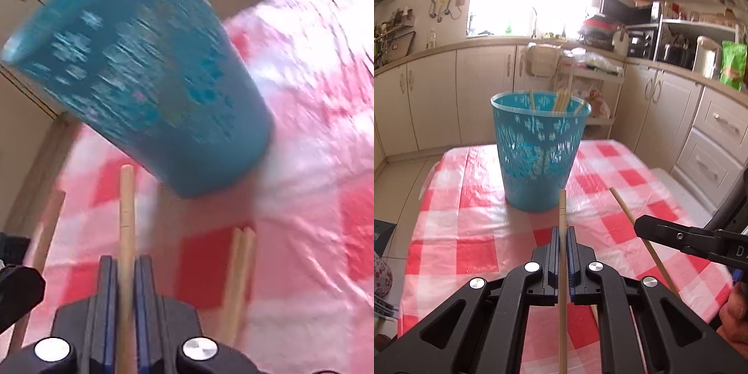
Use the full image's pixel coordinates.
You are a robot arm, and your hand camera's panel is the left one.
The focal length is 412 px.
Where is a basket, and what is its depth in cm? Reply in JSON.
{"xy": [144, 84], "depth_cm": 22.2}
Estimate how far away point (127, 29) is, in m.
0.200
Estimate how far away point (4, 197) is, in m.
1.461
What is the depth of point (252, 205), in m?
0.248
